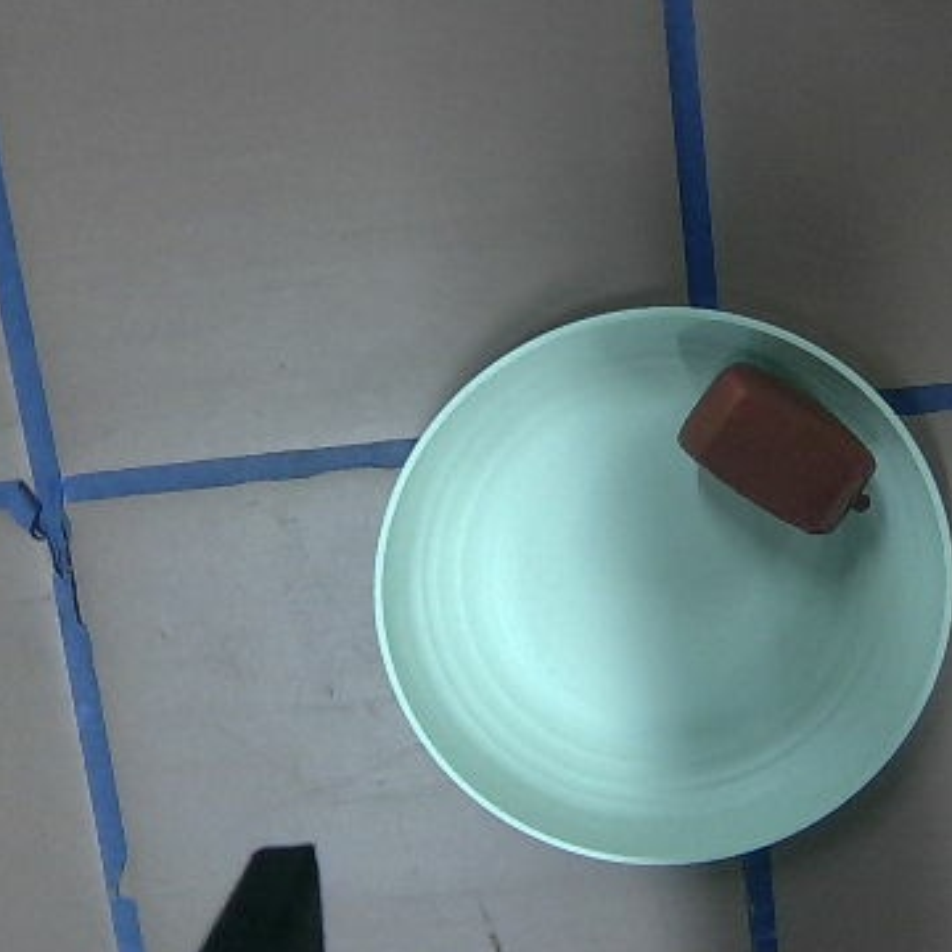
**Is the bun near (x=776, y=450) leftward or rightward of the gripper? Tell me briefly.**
Right, as far as I can tell.

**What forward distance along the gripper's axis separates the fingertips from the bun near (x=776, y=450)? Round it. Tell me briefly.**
Something like 9 inches.

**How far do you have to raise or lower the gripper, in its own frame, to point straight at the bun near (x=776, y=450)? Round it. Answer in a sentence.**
The bun near (x=776, y=450) is 1 inch up.

